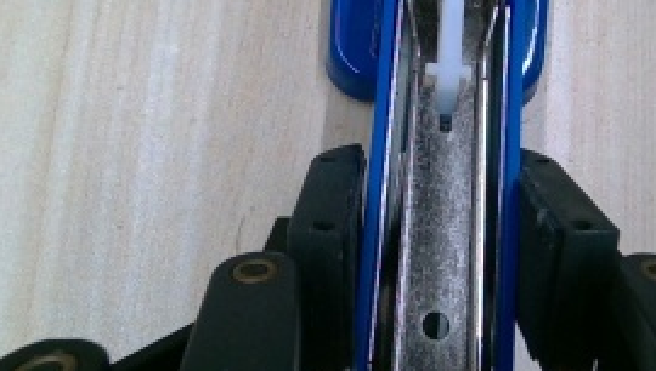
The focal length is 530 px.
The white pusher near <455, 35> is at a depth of 8.4 cm.
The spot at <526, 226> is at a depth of 7.7 cm.
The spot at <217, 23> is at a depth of 13.1 cm.
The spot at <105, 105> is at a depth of 12.9 cm.
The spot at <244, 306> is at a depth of 6.4 cm.
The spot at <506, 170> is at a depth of 8.3 cm.
